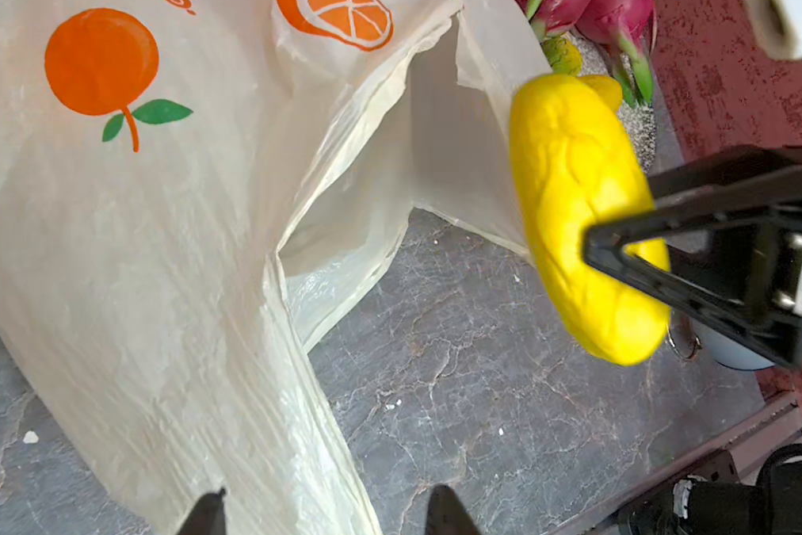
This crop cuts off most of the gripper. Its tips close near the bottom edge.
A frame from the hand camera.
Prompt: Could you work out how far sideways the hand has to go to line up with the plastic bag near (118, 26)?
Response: 7.6 centimeters left

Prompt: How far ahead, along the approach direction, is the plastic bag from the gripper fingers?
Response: 14.2 centimeters

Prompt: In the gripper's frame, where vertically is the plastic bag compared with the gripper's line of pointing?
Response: 5.7 centimeters up

